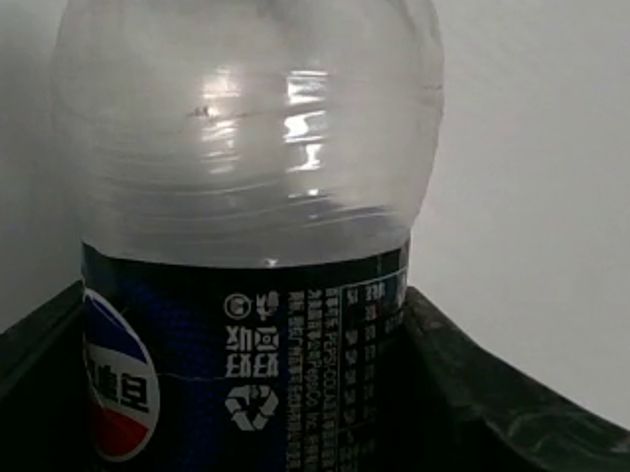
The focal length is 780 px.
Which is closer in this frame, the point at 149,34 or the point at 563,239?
the point at 149,34

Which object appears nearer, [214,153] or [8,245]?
[214,153]

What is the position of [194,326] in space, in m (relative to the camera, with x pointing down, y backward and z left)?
(0.013, -0.108, 0.017)

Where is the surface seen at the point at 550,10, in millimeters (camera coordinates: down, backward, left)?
(-52, -179, -54)

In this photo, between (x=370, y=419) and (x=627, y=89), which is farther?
(x=627, y=89)

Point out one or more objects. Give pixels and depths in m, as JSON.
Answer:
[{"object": "blue-labelled bottle", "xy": [249, 109], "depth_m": 0.108}]

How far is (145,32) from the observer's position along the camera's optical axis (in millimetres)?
109

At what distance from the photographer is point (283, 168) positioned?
0.359ft

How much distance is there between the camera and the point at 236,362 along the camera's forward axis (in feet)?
0.356

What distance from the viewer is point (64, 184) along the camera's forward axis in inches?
5.87

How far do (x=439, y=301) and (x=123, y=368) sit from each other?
0.297 ft

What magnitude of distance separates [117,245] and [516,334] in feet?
0.373

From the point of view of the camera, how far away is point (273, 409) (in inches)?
4.34

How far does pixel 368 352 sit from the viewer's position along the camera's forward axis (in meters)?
0.117

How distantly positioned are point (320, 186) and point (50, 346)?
0.146 ft

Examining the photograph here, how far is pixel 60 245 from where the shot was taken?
0.151m

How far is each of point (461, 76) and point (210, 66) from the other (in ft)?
0.270

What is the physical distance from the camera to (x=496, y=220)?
0.602 feet
